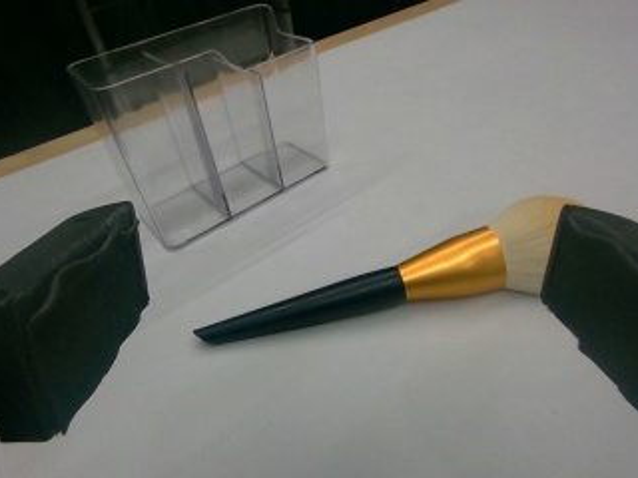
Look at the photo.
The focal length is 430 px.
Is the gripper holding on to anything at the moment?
No, its dark jaws are open and nothing is gripped between them.
How much distance lies between the point at (479, 453) and the brush located at (371, 291), point to point?
around 0.075 m
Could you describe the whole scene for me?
A white tabletop holds an empty clear plastic organizer with dividers and, in front of it, a makeup brush lying on its side with a black handle, gold ferrule and pale bristles. The dark jaws of a gripper come in from the left and right edges. Beyond the table's tan edge, the background is dark.
What's the distance from my viewpoint to the point at (210, 395)?
around 0.181 m
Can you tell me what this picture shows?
It shows a makeup brush with a black handle and a clear divided organizer on a white table, with a gripper's dark jaws at the sides.
Where along the depth axis is the brush located at (371, 291), counting from the camera?
around 0.196 m
